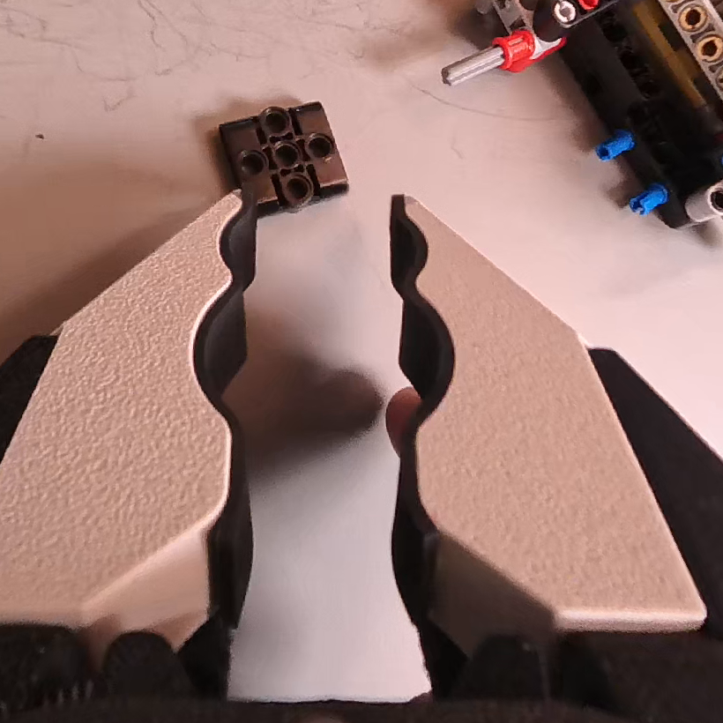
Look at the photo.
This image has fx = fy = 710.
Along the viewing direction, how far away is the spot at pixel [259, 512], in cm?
15.5 cm.
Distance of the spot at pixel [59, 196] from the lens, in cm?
14.8 cm from the camera.
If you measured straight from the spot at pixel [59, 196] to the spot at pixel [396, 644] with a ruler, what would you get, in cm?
I'd say 12.0 cm.
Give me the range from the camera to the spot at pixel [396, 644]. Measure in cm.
Close to 16.1 cm.
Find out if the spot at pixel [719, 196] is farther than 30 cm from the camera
No
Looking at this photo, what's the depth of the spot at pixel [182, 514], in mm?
The camera is 73 mm from the spot at pixel [182, 514].
